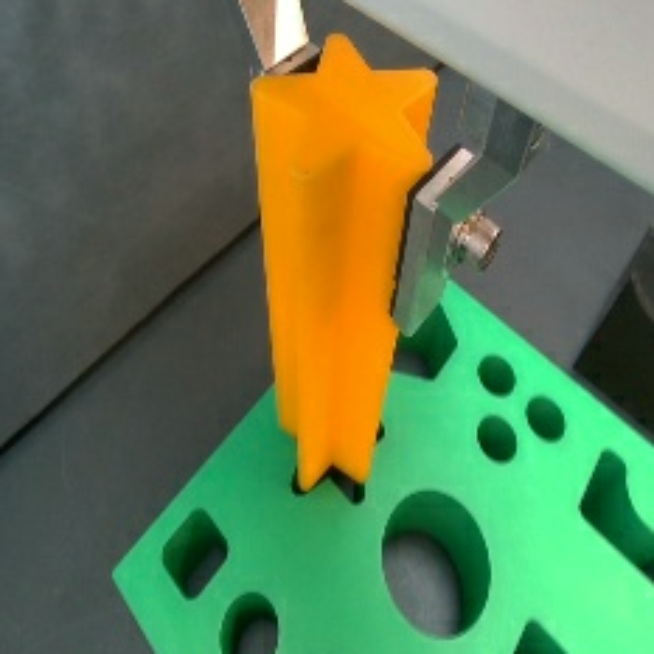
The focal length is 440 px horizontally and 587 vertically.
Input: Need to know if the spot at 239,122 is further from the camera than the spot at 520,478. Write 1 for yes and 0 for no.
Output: 1
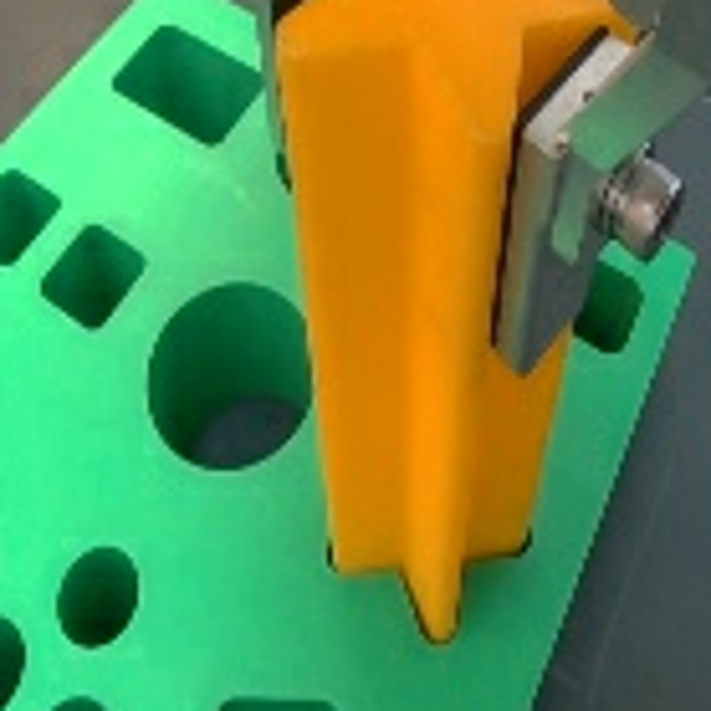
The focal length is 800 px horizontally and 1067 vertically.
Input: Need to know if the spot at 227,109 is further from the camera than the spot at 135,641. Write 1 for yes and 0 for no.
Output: 1
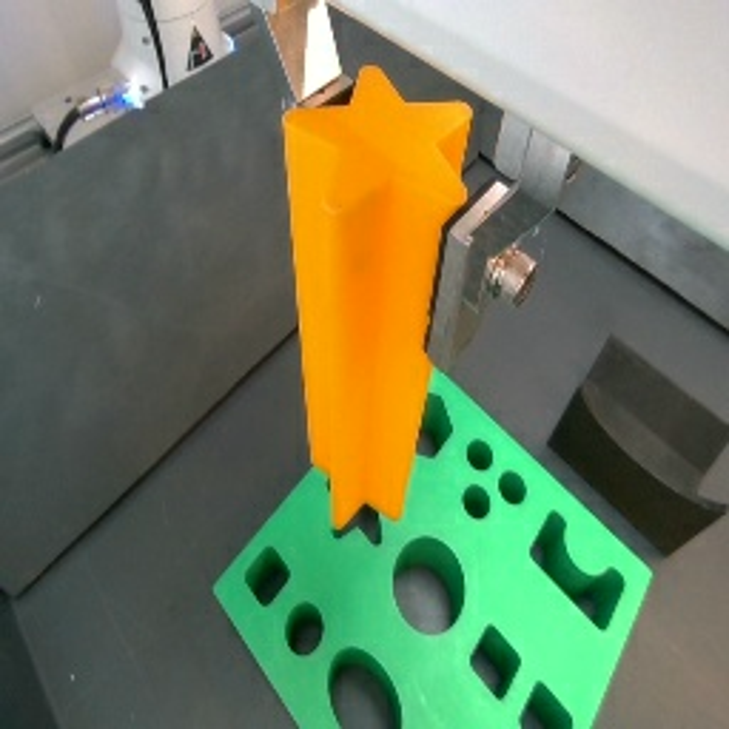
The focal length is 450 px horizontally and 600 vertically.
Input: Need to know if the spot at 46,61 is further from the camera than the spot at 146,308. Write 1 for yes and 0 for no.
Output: 1
